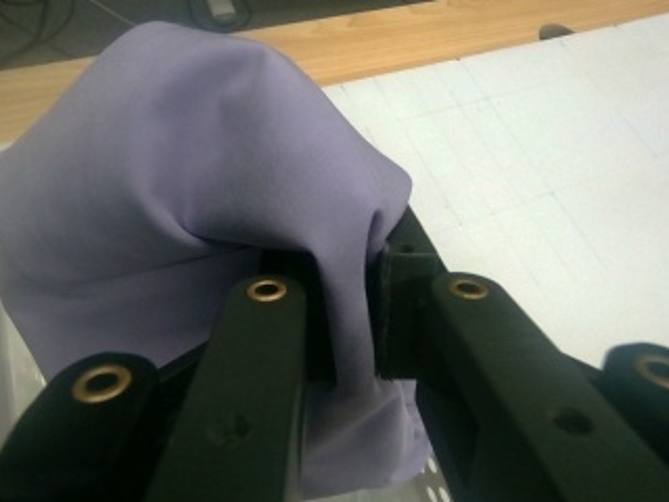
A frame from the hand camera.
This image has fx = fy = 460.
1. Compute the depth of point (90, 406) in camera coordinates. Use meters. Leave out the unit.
0.057
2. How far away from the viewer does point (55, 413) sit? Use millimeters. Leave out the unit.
55
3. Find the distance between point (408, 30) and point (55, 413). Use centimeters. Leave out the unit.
47.4
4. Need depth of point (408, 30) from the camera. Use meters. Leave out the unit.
0.450
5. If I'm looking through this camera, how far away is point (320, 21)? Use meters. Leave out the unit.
0.436
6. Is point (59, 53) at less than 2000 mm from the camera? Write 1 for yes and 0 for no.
1
